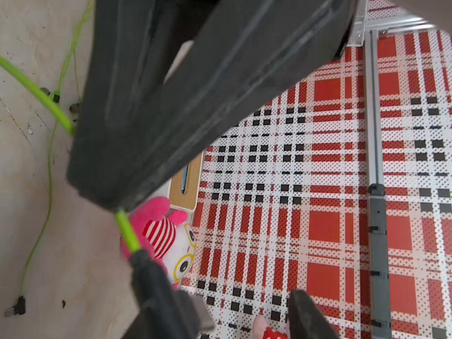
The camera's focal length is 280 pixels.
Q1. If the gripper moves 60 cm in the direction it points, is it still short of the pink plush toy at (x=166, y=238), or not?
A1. no

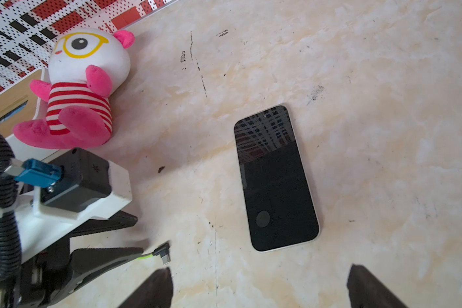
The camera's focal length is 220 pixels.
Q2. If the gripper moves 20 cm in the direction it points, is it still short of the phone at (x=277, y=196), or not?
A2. no

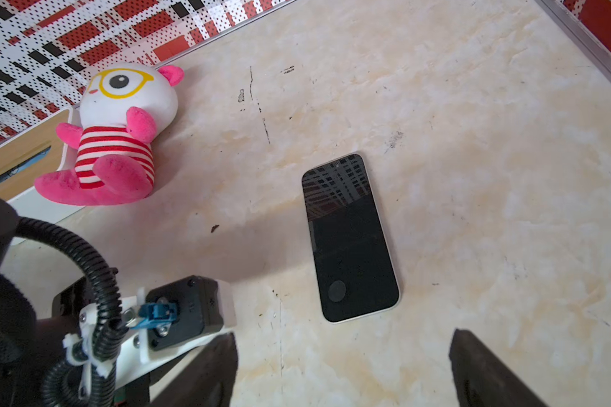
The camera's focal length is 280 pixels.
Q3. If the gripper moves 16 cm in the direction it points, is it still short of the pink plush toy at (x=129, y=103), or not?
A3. yes

